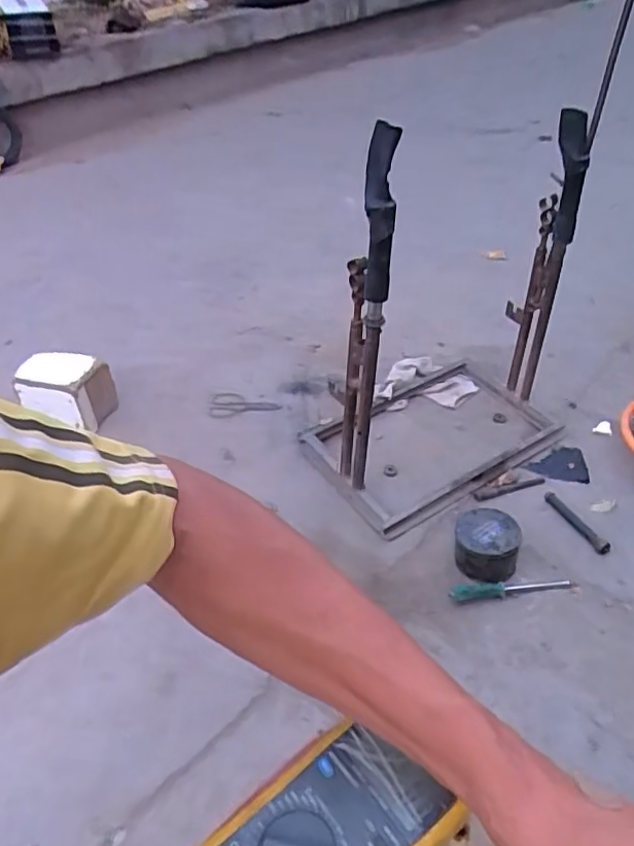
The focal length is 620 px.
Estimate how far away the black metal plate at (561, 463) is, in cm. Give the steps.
Edge pixels: (524, 467), (589, 474)
Real span ≈ 15.6 cm
Apparent span = √((589 − 524)² + (474 − 467)²) = 65 px
Depth = focal length × real span ÷ apparent span = 620 × 15.6 ÷ 65 = 148.8 cm
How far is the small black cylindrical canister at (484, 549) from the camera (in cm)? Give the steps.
Edge pixels: (487, 507), (487, 583)
Real span ≈ 15.2 cm
Apparent span = 583 − 507 = 76 px
Depth = focal length × real span ÷ apparent span = 620 × 15.2 ÷ 76 = 124.0 cm
